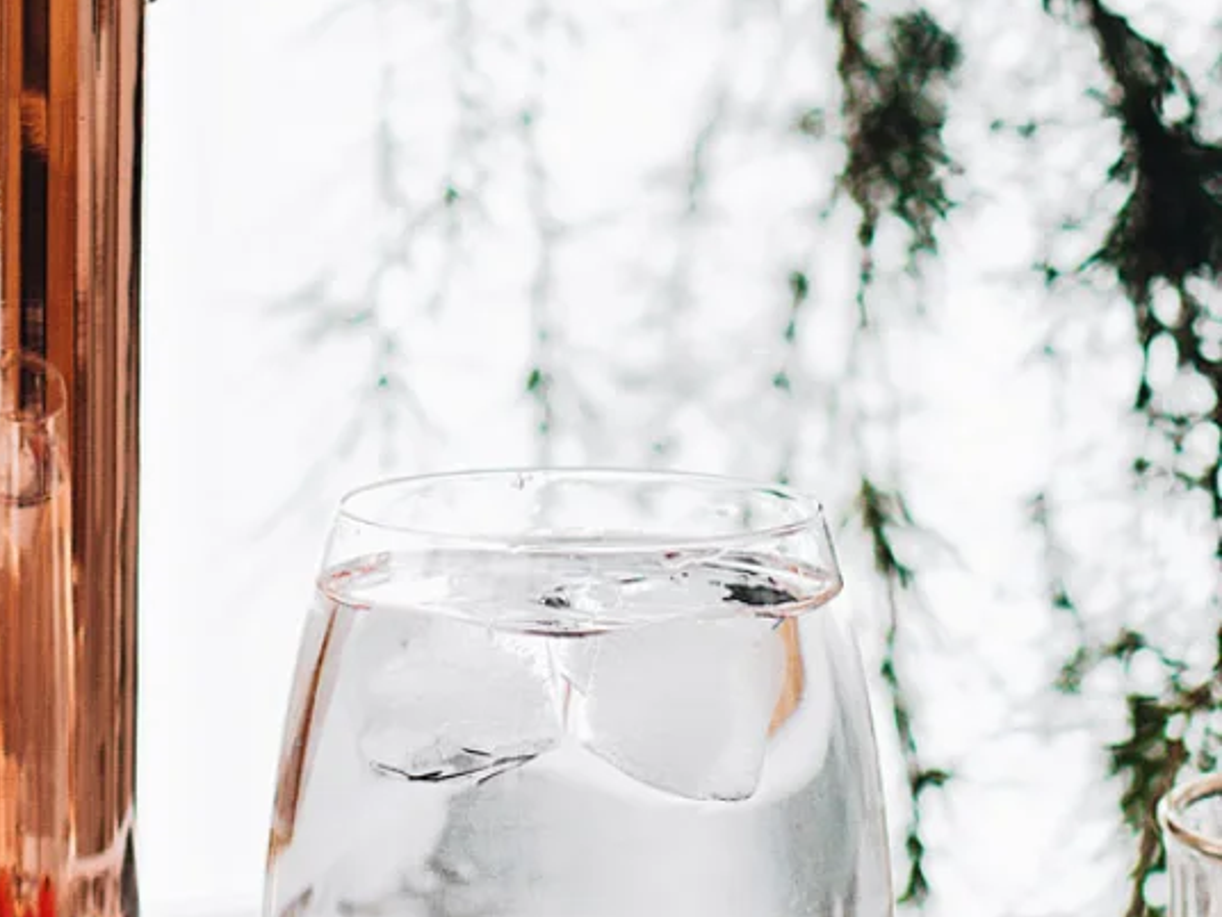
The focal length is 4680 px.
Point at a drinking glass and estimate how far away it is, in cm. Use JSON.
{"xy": [577, 826], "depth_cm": 70.5}
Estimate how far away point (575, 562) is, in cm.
74.5
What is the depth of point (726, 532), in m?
0.75
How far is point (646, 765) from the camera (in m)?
0.71
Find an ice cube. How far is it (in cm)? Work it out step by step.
Location: (680, 701)
Endpoints: (573, 685), (774, 710)
Span in the image = √((774 − 573)² + (710 − 685)²) = 203 px
Physical span ≈ 3.1 cm
Depth = focal length × physical span / span in the image = 4680 × 3.1 / 203 = 71.5 cm
